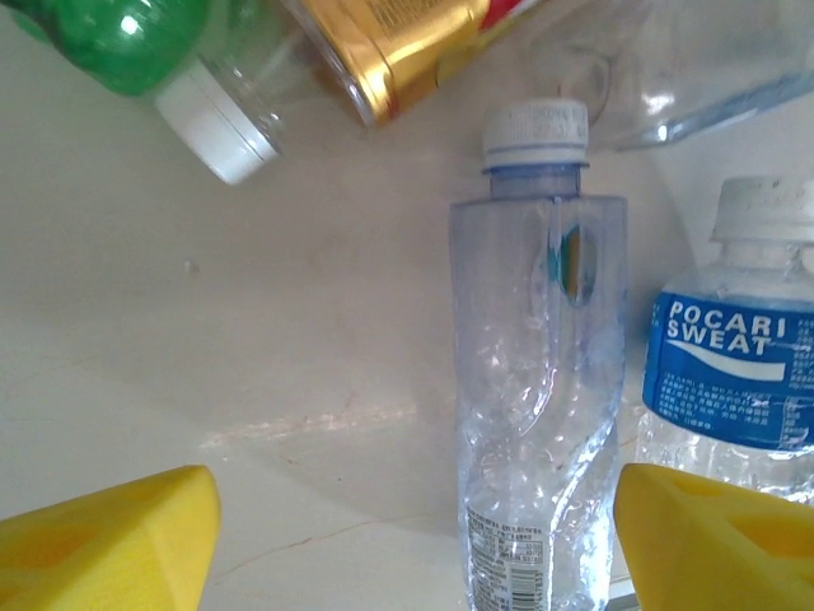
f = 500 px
> When the Pocari Sweat bottle @ (x=738, y=369) is dragged toward the photo's centre, which side of it trails, right or left?
right
> In image terms, which way, left or right, should the gripper shift to go from the gold-labelled bottle @ (x=407, y=45) over to the green bottle @ (x=121, y=38)?
left
> Would denying that the Pocari Sweat bottle @ (x=738, y=369) is to the left of the gold-labelled bottle @ (x=407, y=45) be a mistake?
no
> Is the gripper's right side, from the camera's view, the side facing the green bottle @ (x=121, y=38)?
no
